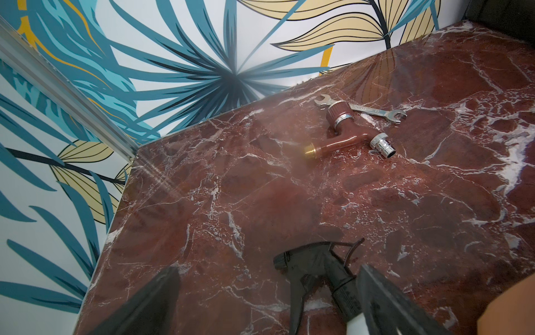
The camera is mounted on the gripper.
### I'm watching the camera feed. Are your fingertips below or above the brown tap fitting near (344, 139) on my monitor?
below

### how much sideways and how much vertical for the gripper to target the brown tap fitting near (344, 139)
right 111 mm, up 0 mm

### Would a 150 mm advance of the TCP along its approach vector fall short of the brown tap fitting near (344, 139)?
yes

